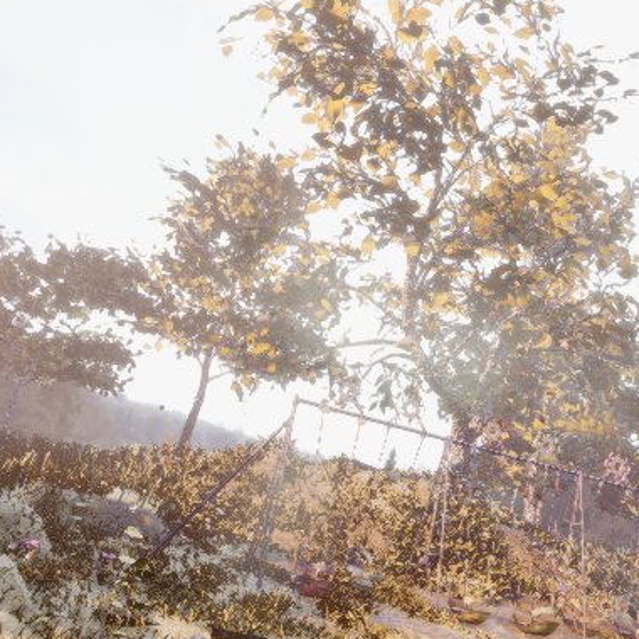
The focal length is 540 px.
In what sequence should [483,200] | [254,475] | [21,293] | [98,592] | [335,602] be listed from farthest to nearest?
[21,293] > [254,475] > [483,200] > [335,602] > [98,592]

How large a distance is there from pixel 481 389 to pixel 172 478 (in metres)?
22.8

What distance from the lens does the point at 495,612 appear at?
67.3ft

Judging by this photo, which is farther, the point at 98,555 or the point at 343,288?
the point at 343,288

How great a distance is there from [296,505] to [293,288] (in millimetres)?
12523

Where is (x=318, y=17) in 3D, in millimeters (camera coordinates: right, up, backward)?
(29, 11665, -22863)

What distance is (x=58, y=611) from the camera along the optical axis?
9686mm

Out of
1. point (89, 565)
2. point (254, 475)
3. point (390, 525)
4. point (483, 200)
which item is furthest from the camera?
point (254, 475)

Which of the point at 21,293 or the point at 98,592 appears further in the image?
the point at 21,293

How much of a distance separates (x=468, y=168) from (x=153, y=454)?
2486cm

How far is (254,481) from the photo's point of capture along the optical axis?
3138 cm

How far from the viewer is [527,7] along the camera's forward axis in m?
24.0

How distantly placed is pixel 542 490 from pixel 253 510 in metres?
45.2

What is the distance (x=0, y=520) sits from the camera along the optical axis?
14398 millimetres

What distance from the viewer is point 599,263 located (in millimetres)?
28136

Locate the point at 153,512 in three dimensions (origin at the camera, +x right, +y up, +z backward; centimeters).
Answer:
(-676, -796, -2145)

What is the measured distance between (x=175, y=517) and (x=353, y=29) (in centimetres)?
2064

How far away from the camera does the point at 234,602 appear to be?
42.3 ft

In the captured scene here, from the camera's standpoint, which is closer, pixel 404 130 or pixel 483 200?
pixel 404 130

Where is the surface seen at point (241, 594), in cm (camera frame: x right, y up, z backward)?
(-221, -782, -1446)

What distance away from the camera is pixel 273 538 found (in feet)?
83.1

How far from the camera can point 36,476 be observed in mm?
20893

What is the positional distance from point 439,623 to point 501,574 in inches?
377
